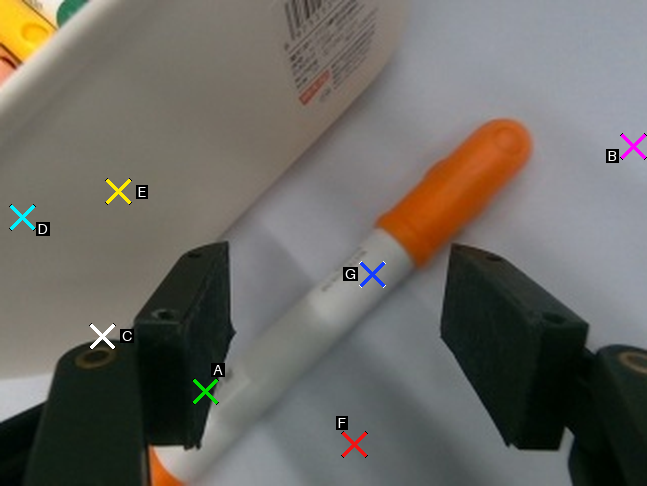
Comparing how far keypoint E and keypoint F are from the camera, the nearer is keypoint E.
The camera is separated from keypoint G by 11.6 centimeters.
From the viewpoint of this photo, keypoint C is 10.4 centimeters away.
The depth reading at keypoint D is 6.6 centimeters.
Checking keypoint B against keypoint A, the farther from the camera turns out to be keypoint B.
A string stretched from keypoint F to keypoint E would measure 8.7 centimeters.
